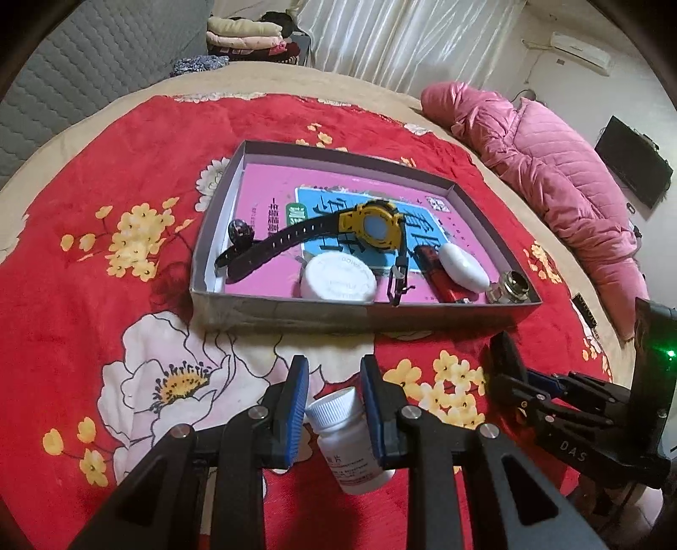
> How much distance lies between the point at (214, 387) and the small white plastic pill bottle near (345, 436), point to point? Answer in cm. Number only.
8.0
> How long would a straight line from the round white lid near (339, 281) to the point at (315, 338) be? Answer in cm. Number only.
3.9
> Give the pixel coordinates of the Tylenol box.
can't see any Tylenol box
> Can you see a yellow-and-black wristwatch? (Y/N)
Y
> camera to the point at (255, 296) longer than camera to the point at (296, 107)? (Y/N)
N
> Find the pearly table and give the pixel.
not visible
